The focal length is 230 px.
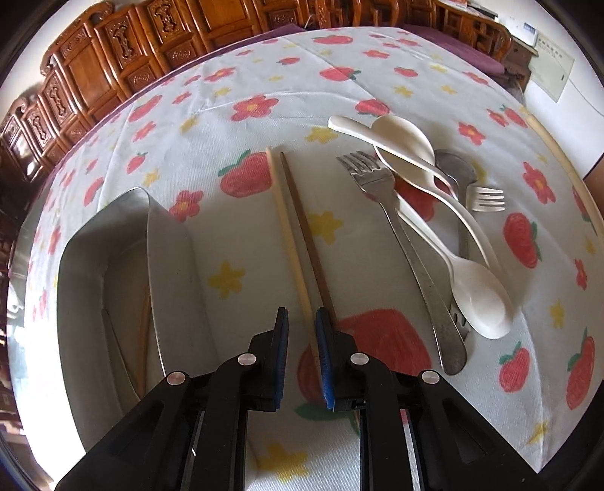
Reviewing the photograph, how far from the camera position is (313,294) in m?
0.136

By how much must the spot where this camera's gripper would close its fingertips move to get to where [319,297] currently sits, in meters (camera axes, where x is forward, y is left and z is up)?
(0.005, -0.011, 0.011)

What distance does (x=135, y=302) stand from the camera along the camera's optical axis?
0.150 m

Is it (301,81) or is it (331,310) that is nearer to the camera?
(331,310)

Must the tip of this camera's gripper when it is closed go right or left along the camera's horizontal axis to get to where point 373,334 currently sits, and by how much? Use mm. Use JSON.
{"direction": "right", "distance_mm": 42}

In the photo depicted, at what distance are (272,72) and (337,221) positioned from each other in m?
0.265

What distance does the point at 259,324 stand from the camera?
0.440ft

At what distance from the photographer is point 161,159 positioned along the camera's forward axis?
210mm

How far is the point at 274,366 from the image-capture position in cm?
7.7

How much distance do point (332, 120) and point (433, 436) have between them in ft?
0.571

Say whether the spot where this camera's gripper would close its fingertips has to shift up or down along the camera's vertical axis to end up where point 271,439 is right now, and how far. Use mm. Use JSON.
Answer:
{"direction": "down", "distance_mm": 75}

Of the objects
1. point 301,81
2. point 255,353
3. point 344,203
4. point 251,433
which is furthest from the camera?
point 301,81

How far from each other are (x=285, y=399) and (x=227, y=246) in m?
0.107

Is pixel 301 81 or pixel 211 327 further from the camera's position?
pixel 301 81

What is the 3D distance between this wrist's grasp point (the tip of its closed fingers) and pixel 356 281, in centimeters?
3.9

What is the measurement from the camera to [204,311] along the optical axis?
0.139m

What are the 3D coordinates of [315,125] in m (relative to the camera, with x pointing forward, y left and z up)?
(0.190, -0.012, 0.121)

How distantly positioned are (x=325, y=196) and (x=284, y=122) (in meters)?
0.101

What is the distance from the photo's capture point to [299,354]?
12.5 centimetres

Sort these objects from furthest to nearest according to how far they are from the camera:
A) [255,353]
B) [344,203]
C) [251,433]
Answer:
1. [344,203]
2. [251,433]
3. [255,353]

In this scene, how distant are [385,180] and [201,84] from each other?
345 millimetres

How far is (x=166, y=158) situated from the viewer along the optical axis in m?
0.208

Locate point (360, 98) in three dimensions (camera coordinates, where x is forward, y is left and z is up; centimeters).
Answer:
(20.0, -6.3, 16.9)

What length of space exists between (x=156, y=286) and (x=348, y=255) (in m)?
0.111

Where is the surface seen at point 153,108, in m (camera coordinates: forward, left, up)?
(0.280, 0.257, 0.257)

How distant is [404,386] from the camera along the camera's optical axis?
0.070 m
